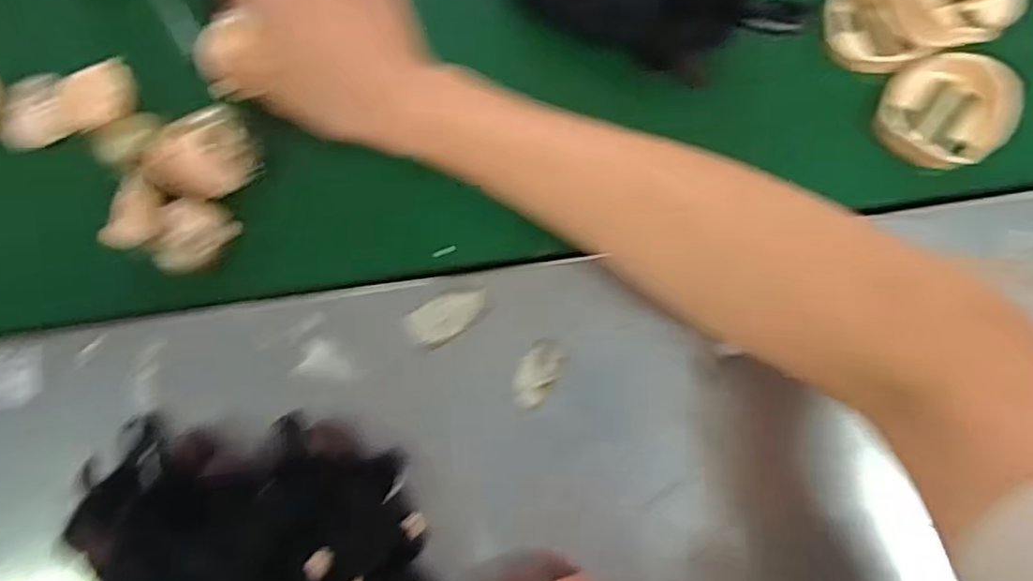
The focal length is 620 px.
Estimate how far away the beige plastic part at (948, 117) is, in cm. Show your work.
Endpoints: (875, 110), (1023, 110)
True size ~ 8.1 cm
Size in the image = 1023 - 875 = 148 px
Distance = focal length * true size / size in the image = 620 * 8.1 / 148 = 33.9 cm
